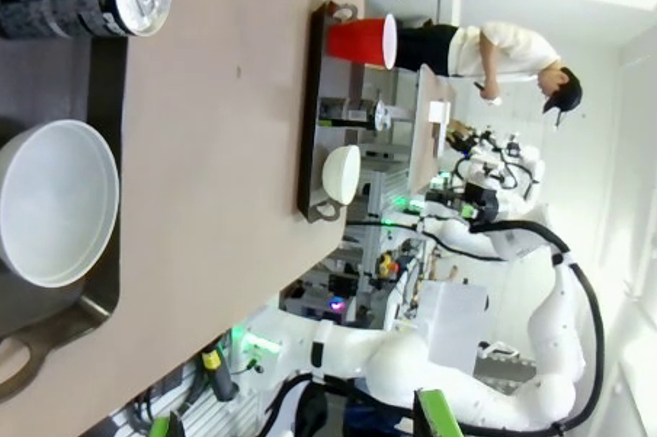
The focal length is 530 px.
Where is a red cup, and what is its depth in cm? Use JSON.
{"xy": [367, 41], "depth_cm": 89.6}
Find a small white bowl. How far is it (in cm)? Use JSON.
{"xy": [50, 198], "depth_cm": 37.1}
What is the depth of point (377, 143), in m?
2.605
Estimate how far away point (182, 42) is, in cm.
51.8
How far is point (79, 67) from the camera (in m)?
0.388
